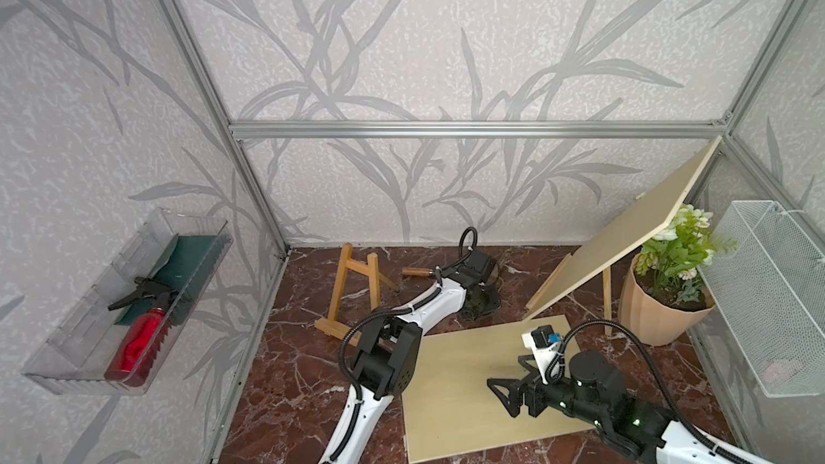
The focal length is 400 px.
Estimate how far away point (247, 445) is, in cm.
85.6
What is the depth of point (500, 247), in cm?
123.4
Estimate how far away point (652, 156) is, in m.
1.047
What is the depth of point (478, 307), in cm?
94.0
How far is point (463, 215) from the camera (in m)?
1.194
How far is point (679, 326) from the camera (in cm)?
92.0
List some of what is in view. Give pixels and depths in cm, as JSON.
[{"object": "beige ribbed flower pot", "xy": [655, 307], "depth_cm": 86.9}, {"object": "green white-flowered plant", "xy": [677, 256], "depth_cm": 84.0}]
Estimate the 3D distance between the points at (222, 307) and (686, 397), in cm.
112.4
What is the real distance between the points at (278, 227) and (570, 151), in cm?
86.1
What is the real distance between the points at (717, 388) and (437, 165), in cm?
89.6
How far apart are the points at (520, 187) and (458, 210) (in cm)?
18.9
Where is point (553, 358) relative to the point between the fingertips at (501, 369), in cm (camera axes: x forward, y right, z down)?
-10.0, 7.4, -4.1
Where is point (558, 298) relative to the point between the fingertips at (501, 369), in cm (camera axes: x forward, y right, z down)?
7.0, 12.5, -13.1
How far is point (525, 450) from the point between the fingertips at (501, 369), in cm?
22.0
